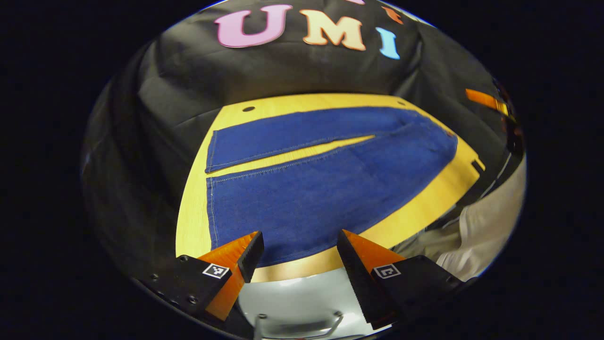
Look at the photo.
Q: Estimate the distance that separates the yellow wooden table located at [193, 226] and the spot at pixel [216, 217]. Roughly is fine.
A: Close to 4 cm.
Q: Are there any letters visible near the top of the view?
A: Yes, there are colourful letters near the top.
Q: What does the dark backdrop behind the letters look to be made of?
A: It looks like fabric, with visible folds.
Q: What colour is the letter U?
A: Pink
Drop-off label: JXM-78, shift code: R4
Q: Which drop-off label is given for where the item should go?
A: JXM-78
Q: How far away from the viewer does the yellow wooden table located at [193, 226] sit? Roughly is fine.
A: 15 cm or so.
